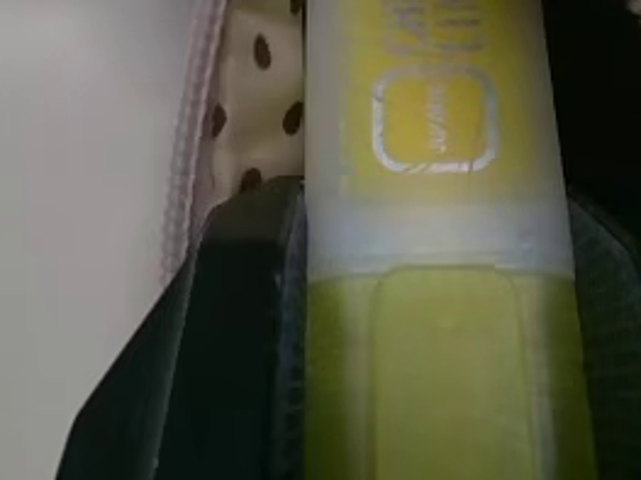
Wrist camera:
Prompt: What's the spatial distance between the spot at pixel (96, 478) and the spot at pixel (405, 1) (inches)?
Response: Close to 2 inches.

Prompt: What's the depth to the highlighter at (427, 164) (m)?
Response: Estimated at 0.09 meters.

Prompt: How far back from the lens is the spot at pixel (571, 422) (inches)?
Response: Approximately 3 inches.

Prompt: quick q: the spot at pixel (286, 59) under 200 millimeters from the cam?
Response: Yep

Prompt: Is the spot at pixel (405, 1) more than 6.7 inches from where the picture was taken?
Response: Nope

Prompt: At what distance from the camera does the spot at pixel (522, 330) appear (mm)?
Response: 83 millimeters.

